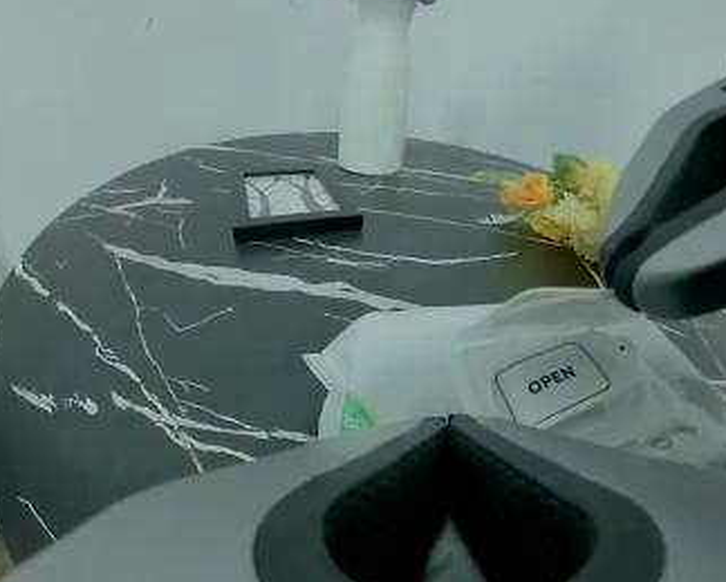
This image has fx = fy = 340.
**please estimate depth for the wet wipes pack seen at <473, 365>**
13.1 centimeters

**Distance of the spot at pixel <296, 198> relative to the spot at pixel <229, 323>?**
17.6 centimeters

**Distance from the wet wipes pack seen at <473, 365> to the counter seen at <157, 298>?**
20.4 centimeters

